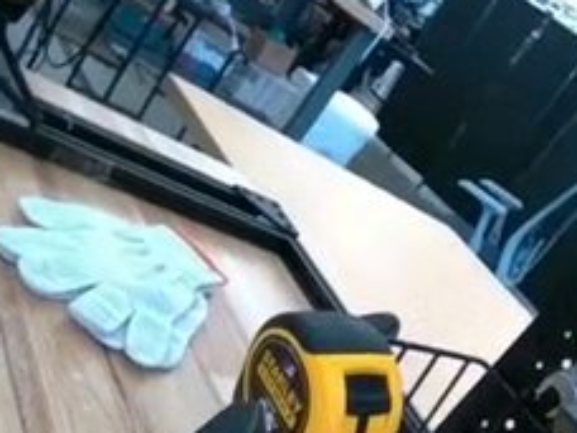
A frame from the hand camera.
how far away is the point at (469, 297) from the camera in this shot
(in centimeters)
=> Approx. 122.8 centimetres
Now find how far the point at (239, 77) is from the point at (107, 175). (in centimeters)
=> Approx. 269.4 centimetres
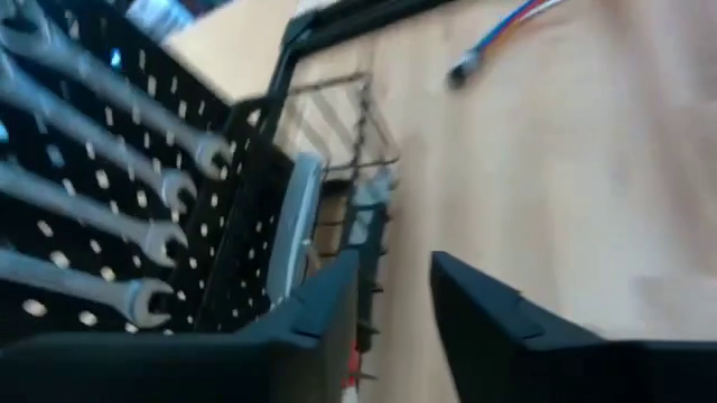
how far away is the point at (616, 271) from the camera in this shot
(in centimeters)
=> Approx. 23.3 centimetres
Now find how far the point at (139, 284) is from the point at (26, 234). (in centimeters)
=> Approx. 5.7 centimetres
